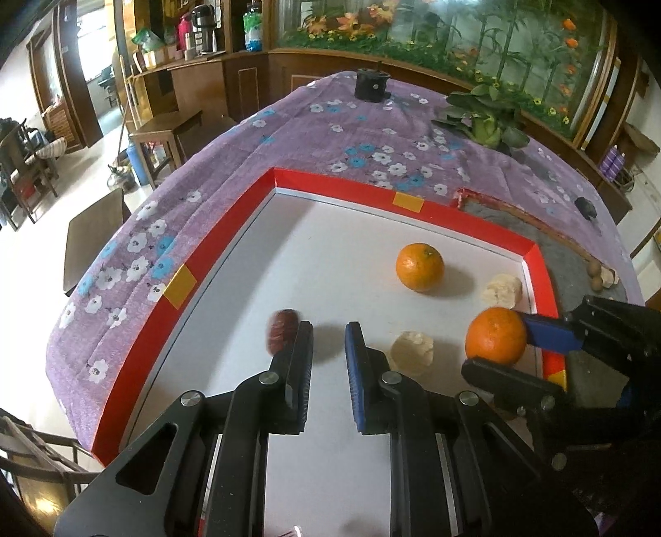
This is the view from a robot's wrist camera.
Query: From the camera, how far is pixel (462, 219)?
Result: 195 mm
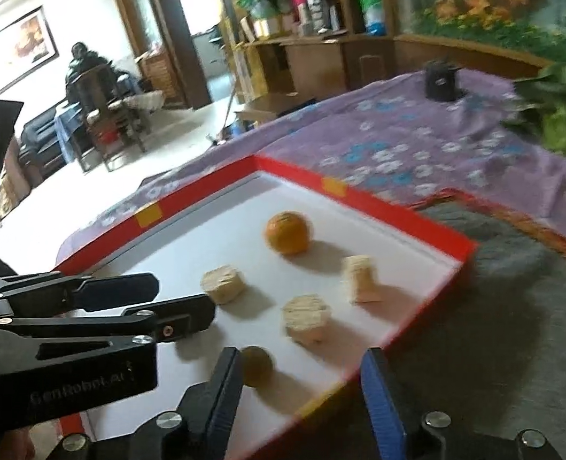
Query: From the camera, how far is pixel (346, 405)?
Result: 148 mm
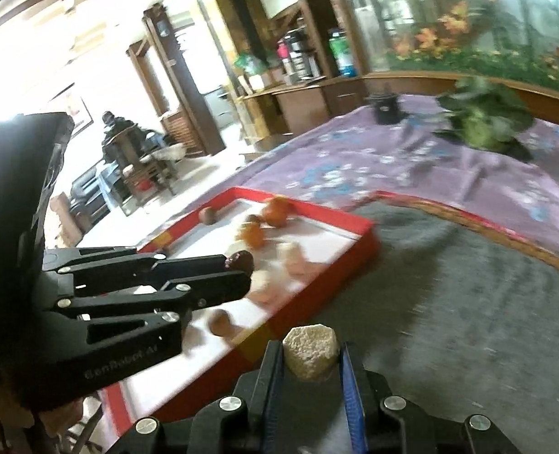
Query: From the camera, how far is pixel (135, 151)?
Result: 2770 mm
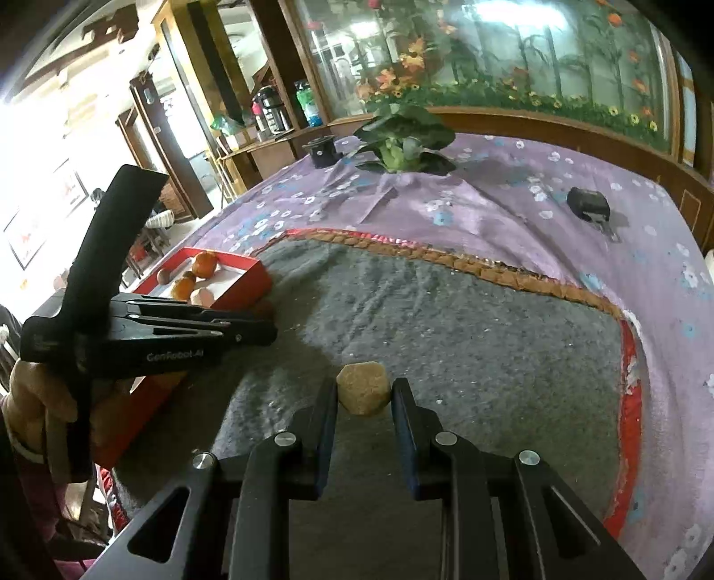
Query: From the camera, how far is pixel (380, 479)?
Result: 130 mm
